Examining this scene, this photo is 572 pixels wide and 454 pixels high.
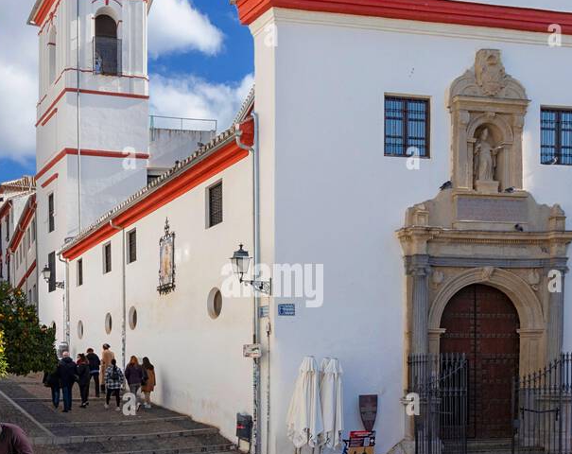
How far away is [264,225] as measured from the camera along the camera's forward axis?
13452mm

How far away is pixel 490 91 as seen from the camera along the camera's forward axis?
14381mm

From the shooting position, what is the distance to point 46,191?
3165cm

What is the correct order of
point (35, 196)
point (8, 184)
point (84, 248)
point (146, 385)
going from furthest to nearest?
point (8, 184), point (35, 196), point (84, 248), point (146, 385)

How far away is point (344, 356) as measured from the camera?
13.2 m

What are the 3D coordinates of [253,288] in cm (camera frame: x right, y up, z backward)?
(-57, -109, -1342)

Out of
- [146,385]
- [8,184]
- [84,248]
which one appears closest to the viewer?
[146,385]

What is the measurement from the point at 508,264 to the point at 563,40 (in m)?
4.45

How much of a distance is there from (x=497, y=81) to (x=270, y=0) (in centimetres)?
437

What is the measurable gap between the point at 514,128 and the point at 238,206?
5.27 metres

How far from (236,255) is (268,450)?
344 cm

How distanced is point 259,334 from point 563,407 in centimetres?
577

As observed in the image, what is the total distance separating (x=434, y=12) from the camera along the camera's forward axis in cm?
1434

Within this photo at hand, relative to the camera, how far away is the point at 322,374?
12.5m

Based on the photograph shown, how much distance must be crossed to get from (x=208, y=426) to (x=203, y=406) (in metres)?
0.57

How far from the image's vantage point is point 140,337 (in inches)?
800

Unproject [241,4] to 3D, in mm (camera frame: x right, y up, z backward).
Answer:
(-801, 3910, -14290)

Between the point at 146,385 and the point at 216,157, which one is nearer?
the point at 216,157

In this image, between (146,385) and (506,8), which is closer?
(506,8)

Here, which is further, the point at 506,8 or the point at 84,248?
the point at 84,248

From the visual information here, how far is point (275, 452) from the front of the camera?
41.9 ft

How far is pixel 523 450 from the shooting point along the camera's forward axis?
1360 centimetres

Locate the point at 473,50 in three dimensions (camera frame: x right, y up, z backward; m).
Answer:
(3.41, 3.17, -14.64)
